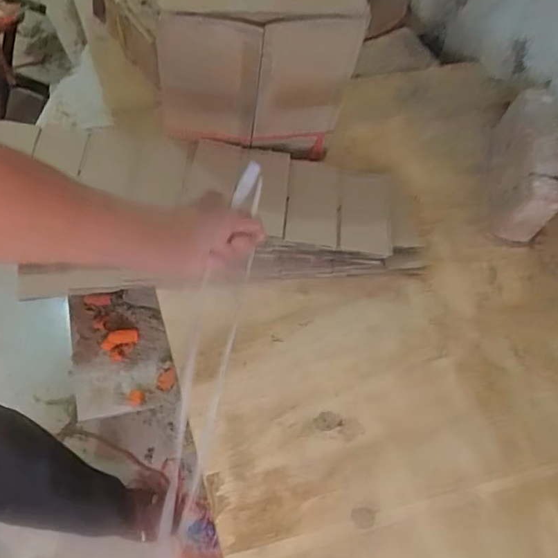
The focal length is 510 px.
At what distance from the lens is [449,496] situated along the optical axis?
0.660 m

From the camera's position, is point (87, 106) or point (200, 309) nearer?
point (200, 309)

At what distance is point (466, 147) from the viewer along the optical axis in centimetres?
103.0

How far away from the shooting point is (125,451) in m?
1.005

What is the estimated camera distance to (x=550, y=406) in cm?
74.2

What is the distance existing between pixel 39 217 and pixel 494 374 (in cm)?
65.6

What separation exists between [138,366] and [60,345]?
12.37 inches

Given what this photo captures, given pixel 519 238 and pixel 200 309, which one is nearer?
pixel 200 309

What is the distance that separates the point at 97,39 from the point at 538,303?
1105 mm

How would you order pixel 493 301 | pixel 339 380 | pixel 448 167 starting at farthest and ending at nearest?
1. pixel 448 167
2. pixel 493 301
3. pixel 339 380

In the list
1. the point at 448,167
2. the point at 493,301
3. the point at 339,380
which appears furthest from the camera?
the point at 448,167

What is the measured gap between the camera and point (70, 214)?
367mm

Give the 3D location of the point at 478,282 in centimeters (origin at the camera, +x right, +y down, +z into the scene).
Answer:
(31.5, 0.7, 85.2)

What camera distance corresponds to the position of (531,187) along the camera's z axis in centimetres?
79.7

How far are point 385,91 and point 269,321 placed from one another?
518mm

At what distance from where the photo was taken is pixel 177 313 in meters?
0.772

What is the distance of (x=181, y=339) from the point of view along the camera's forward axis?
0.758 m

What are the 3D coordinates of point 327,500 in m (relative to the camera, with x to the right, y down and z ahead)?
(0.062, 0.283, 0.645)

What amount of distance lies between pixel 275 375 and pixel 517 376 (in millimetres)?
347

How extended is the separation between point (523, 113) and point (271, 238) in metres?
0.470

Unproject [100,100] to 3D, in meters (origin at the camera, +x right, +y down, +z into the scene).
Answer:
(-0.402, -0.397, 1.147)

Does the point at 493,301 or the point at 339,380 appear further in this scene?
the point at 493,301

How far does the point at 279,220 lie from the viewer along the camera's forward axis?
0.800 meters
